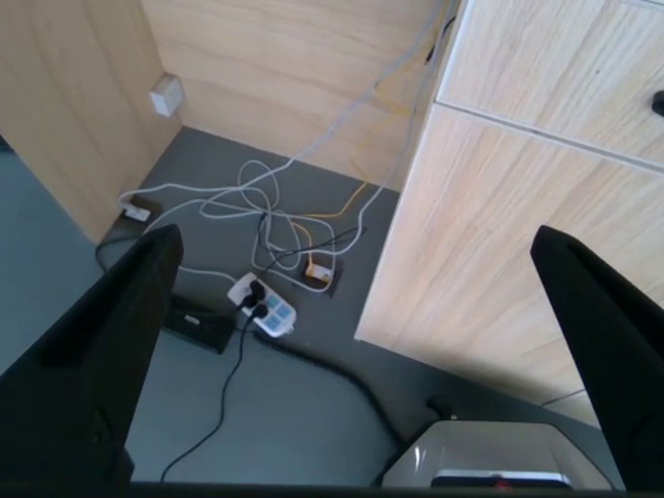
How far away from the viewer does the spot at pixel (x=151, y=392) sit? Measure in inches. 38 in.
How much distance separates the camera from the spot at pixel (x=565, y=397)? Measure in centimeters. 88 cm.
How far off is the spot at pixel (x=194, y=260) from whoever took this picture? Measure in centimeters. 107 cm.
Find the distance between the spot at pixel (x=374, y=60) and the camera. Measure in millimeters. 898 mm.
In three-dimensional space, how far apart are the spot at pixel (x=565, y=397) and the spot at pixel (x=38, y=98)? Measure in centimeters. 112 cm.
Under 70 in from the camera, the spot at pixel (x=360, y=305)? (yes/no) Yes.
